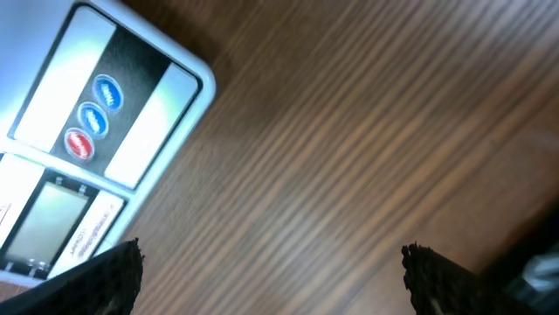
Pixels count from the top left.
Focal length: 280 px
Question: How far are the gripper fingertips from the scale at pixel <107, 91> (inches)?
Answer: roughly 3.9 inches

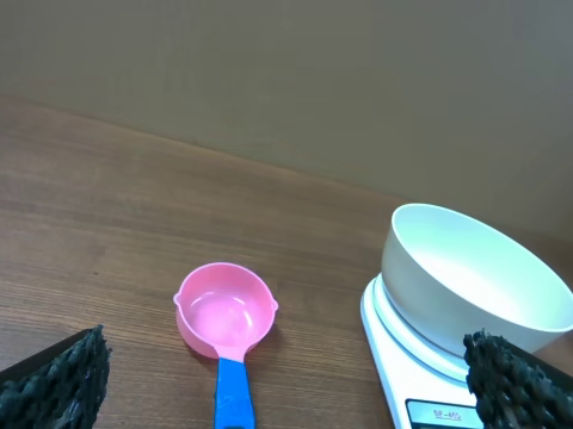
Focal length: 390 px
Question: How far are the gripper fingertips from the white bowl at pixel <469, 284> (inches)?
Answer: roughly 14.1 inches

